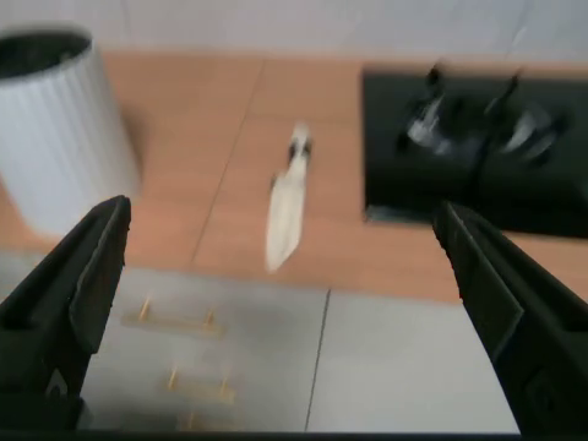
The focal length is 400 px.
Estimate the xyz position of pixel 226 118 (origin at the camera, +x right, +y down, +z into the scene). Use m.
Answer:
(-0.117, -0.174, 0.671)

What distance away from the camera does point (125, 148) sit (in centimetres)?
49.8

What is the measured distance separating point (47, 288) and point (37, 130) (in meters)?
0.368

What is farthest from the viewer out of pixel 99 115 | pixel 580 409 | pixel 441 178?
pixel 441 178

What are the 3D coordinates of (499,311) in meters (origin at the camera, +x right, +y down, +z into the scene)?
(0.047, 0.021, 0.097)

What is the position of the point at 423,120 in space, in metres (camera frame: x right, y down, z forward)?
(0.212, -0.166, 0.684)

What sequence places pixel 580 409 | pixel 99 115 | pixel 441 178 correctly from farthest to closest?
1. pixel 441 178
2. pixel 99 115
3. pixel 580 409

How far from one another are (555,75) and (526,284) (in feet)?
2.761

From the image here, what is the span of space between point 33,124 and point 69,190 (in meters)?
0.087

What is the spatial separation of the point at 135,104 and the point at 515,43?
70.6 centimetres

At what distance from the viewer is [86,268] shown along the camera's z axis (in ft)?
0.292

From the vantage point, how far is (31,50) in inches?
16.75

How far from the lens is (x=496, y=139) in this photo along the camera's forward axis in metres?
0.657

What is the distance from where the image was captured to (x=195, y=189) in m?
0.564

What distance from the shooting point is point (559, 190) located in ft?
1.952

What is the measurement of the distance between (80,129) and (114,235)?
375 millimetres

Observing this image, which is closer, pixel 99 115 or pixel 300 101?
pixel 99 115

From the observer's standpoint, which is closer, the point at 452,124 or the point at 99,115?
the point at 99,115

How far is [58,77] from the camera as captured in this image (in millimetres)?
373

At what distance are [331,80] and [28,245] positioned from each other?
1.895 feet

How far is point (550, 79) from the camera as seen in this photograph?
0.767m

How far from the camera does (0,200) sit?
1.575 feet

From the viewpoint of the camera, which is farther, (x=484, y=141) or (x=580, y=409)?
(x=484, y=141)
